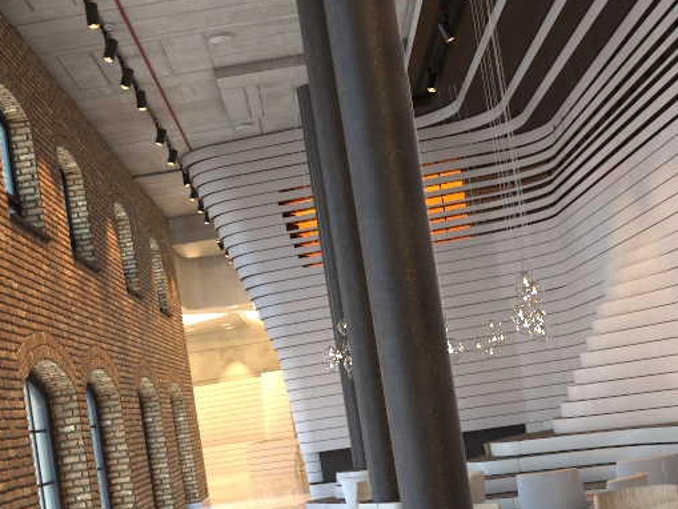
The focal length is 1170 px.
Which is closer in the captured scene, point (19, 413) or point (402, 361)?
point (402, 361)

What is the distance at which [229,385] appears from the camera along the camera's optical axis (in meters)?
37.4

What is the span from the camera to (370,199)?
20.5ft

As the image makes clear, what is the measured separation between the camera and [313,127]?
53.3 feet

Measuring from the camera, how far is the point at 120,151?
18859mm

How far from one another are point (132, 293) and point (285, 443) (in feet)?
44.9

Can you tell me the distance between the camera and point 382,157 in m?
6.25

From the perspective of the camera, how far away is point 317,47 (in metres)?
10.9

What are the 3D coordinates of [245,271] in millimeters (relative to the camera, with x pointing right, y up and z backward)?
(-1554, -282, -19545)

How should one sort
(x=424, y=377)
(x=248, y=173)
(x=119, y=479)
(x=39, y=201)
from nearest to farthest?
(x=424, y=377) → (x=39, y=201) → (x=119, y=479) → (x=248, y=173)

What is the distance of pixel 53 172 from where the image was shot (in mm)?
13665

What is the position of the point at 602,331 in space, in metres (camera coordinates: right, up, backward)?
(3.06, -0.90, -13.80)

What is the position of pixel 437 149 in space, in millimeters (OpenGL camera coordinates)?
(1561, 1645, -19132)

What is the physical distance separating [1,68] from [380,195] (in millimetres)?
6828

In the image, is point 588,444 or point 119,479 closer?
point 588,444

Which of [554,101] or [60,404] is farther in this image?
[554,101]

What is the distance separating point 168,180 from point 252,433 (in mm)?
17090

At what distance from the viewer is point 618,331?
13891 mm

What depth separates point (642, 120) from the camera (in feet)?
43.0

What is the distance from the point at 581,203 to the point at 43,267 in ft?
25.0

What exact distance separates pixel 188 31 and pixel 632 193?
17.8ft

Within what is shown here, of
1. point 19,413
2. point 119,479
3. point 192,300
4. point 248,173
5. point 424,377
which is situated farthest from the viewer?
point 192,300

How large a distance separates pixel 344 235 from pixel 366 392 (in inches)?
56.3
